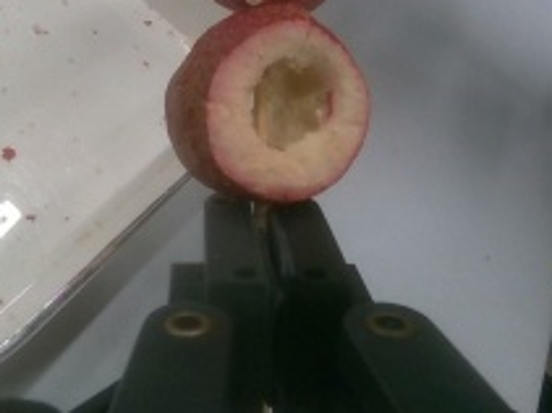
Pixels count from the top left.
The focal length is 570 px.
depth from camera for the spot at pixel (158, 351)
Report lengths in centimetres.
6
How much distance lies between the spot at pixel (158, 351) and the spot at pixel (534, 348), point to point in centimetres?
17
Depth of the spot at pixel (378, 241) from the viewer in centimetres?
18
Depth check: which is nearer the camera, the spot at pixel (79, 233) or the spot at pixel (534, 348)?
spot at pixel (79, 233)
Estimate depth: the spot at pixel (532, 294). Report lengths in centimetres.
21
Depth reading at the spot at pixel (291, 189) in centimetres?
9
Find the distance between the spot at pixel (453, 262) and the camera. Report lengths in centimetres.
20
